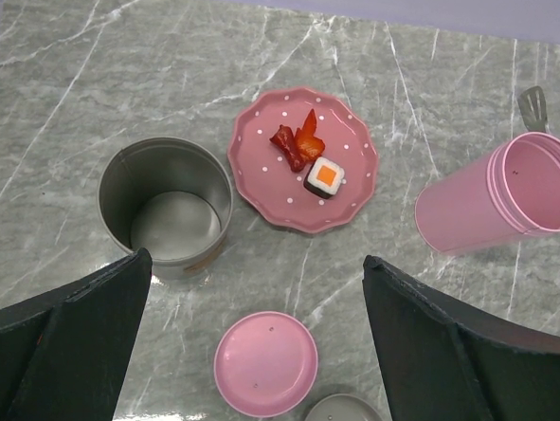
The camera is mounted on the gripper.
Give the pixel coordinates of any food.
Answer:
(310, 158)
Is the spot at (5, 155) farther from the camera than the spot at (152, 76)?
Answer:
no
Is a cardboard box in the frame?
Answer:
no
